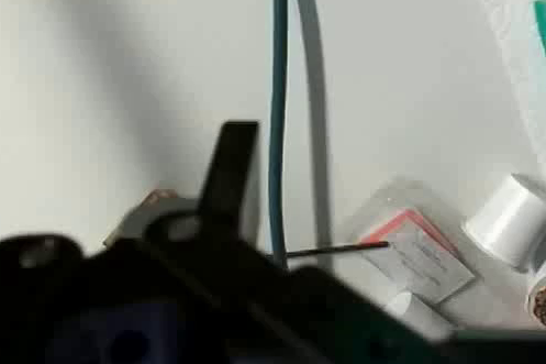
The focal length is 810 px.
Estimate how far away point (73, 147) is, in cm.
52.1
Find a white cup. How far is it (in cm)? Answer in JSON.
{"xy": [510, 223], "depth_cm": 48.7}
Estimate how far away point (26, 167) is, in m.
0.53
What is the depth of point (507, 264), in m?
0.49
